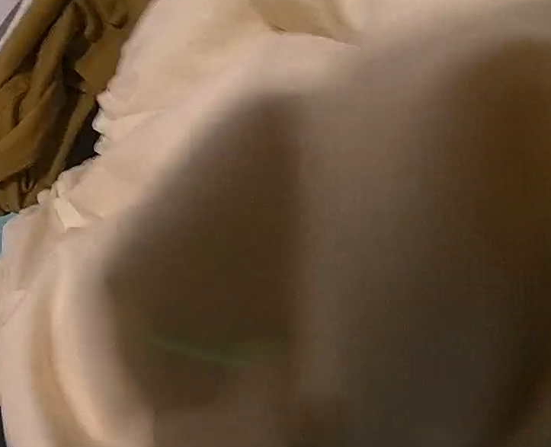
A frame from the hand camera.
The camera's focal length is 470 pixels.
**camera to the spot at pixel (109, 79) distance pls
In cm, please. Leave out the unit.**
23.6

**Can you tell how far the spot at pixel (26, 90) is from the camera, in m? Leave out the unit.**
0.239

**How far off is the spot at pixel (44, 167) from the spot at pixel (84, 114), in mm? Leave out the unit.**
43

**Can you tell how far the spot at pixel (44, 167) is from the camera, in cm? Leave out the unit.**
26.5

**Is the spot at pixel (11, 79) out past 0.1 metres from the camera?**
Yes

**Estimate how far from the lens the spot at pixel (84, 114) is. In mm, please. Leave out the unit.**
258

